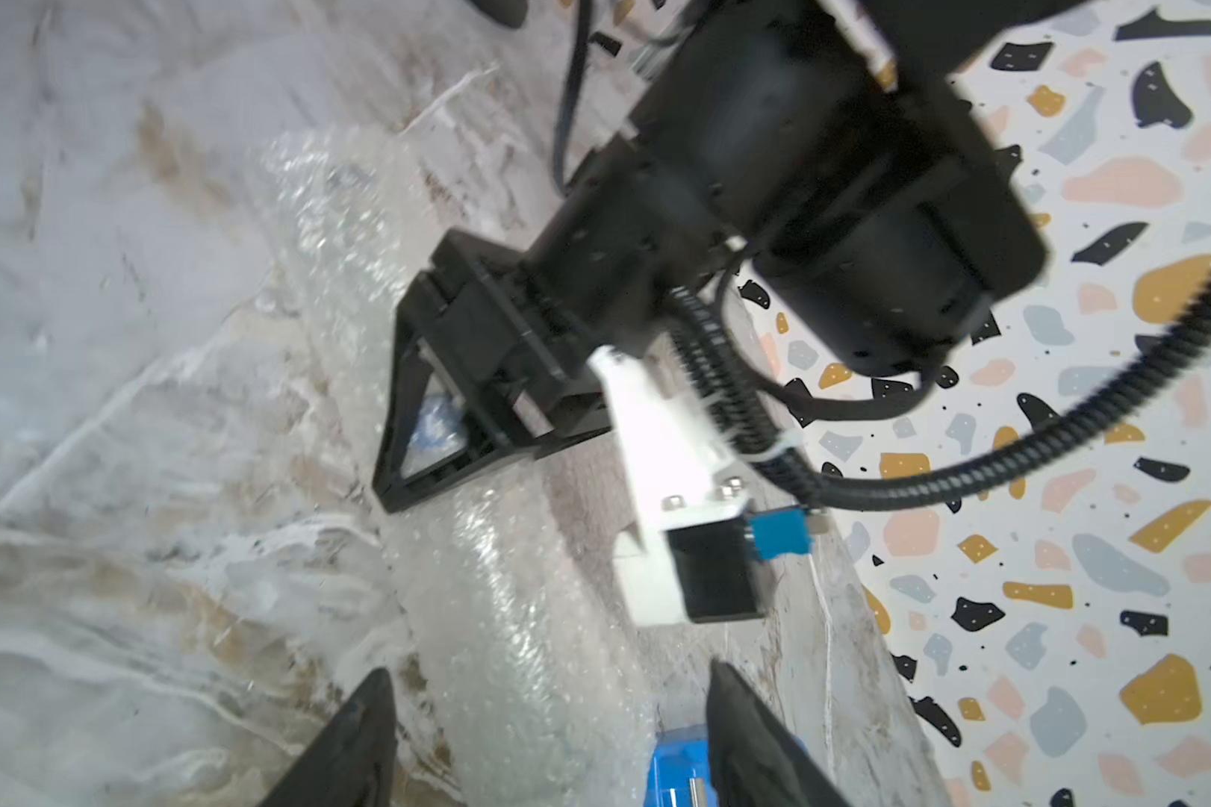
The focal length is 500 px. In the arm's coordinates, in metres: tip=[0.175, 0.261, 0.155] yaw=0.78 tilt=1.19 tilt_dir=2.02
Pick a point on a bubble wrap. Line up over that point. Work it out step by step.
Bubble wrap: pixel (542, 694)
Where the gripper would land: (313, 731)
Gap right in the picture ≈ 0.056 m
Gap up in the picture ≈ 0.011 m
Picture right, in the arm's axes = (cos(yaw), sin(yaw)) = (cos(0.78), sin(0.78)) = (0.711, 0.703)
Picture up, in the arm's axes = (-sin(yaw), cos(yaw)) = (-0.703, 0.711)
Move = gap right × picture right + gap up × picture up = 0.056 × (0.711, 0.703) + 0.011 × (-0.703, 0.711) = (0.032, 0.047) m
New position = tip + move = (0.175, 0.261) + (0.032, 0.047) = (0.207, 0.308) m
Length of the move = √(0.032² + 0.047²) = 0.057 m
Lined up before moving (within 0.02 m)? 0.057 ≥ 0.02, so no
